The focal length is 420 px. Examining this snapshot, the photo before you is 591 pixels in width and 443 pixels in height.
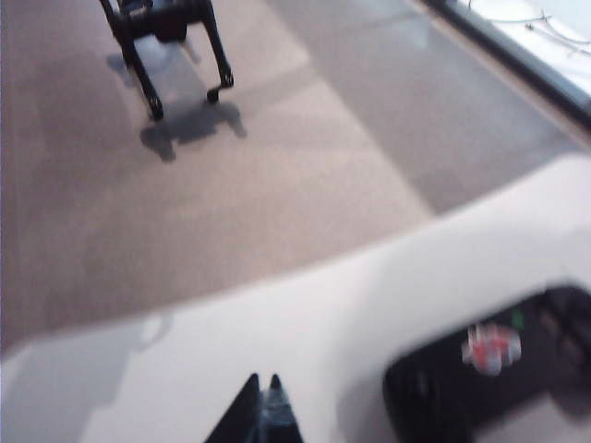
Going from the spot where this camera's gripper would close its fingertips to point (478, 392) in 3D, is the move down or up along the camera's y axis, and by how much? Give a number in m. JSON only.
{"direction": "down", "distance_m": 0.099}

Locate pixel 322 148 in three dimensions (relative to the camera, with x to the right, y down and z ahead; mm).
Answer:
(70, -268, 1505)

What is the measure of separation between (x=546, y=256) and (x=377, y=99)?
4.318ft

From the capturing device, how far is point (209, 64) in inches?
71.62

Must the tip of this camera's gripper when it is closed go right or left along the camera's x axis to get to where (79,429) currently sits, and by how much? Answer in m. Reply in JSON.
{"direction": "left", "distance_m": 0.178}

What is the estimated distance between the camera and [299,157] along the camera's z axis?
148.0 cm

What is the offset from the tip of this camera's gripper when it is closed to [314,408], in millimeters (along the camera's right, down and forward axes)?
(19, 121, 264)

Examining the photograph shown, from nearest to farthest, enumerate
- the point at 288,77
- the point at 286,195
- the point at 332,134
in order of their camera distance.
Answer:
the point at 286,195 < the point at 332,134 < the point at 288,77

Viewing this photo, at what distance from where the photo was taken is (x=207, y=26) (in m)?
1.350

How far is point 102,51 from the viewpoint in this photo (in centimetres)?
190.1

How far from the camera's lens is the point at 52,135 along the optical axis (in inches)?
62.43

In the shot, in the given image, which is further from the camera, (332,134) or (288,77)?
(288,77)

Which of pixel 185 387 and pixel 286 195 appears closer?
pixel 185 387

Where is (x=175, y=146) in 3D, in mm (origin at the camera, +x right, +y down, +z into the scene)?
(-465, -278, 1532)

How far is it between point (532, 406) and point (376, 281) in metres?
0.170

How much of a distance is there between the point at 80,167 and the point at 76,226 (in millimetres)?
262

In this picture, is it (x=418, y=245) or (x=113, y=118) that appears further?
(x=113, y=118)

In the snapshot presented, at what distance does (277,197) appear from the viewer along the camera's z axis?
1.379 metres

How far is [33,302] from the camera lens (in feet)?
3.885

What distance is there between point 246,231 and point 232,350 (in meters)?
0.924

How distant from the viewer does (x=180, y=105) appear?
1.665 metres

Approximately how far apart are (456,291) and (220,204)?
1.046m

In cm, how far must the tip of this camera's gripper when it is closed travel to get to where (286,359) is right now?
30.2

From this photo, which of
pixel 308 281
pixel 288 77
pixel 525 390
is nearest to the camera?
pixel 525 390

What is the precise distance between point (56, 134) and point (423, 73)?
1.458 meters

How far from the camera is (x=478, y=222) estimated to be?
18.45 inches

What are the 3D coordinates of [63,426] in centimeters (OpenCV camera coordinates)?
(-20.2, 17.2, 35.3)
